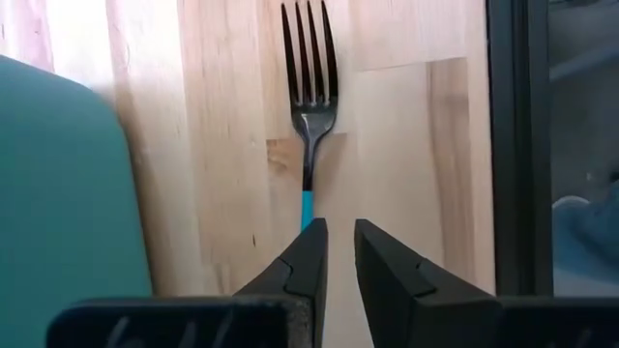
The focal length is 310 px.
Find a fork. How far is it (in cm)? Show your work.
Location: (314, 101)
Opposite edges: (292, 117), (336, 113)
Span in the image = sqrt((336 - 292)**2 + (117 - 113)**2) = 44 px
Actual span ~ 2.1 cm
Distance from the camera = focal length * actual span / span in the image = 310 * 2.1 / 44 = 14.8 cm
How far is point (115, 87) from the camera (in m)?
0.172
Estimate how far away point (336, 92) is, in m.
0.142
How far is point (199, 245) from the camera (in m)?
0.167
